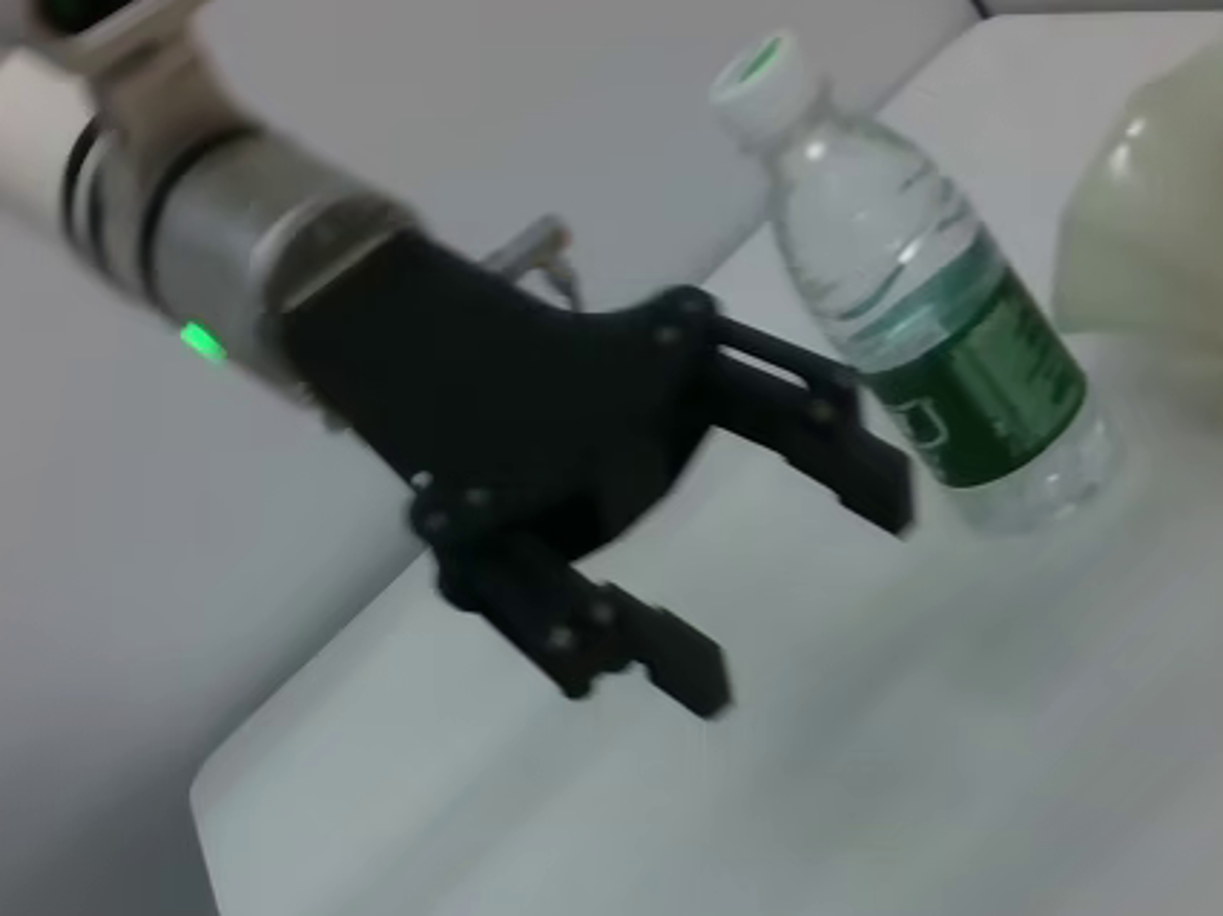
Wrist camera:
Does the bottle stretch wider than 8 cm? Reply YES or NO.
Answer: NO
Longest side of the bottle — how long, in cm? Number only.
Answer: 17.8
